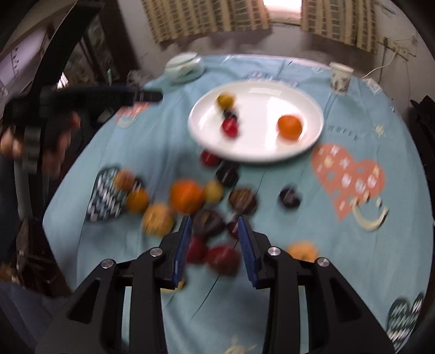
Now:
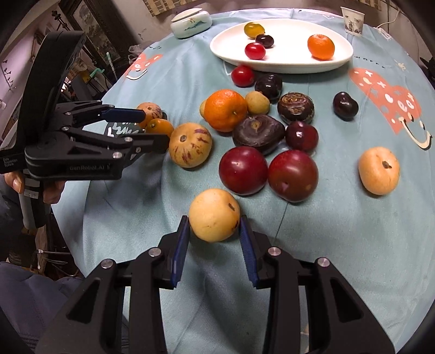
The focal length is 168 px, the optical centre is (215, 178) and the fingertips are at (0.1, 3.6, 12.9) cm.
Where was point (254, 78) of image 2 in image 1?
[218, 161]
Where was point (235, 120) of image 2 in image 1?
[191, 209]
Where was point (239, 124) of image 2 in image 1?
[194, 212]
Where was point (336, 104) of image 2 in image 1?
[280, 198]
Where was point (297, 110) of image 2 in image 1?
[240, 208]
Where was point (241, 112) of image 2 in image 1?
[197, 203]
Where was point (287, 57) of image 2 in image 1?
[251, 142]
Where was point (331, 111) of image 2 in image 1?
[275, 202]
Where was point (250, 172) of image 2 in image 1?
[192, 255]
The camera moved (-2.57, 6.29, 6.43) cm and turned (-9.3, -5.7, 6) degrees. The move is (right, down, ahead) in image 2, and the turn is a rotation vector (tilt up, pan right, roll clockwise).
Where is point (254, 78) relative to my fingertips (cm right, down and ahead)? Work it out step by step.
Same point in image 1: (218, 161)
Lens distortion: too large to triangulate
Estimated depth ≈ 18.9 cm
Right of the camera ≈ 5.2 cm
Down from the camera ≈ -13.2 cm
From the fingertips = (right, down, depth) - fingertips = (5.2, -13.2, 18.9) - (0.1, 3.6, 12.9) = (5.1, -16.8, 6.0) cm
If I closed now, would that point be between the fingertips? no
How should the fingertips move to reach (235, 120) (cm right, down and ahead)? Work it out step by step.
Same point in image 1: (191, 209)
Lens distortion: small
Corrected for the turn = (191, 209) rotated by (9.3, 5.7, -6) degrees = (210, 183)
Shift in y = 183 - 120 = 63 px
Pixels from centre = 183 - 178 = 5 px
Depth = (focal length × move down - pixels from centre × move ahead) / shift = (168 × 6.29 - 5 × 6.43) / 63 = (1056.72 - 32.15) / 63 = 1024.57 / 63 = 16.3 cm
Right of the camera ≈ 2.0 cm
Down from the camera ≈ -5.9 cm
From the fingertips = (right, down, depth) - fingertips = (2.0, -5.9, 16.3) - (0.1, 3.6, 12.9) = (1.9, -9.5, 3.4) cm
If I closed now, would that point be between the fingertips? no
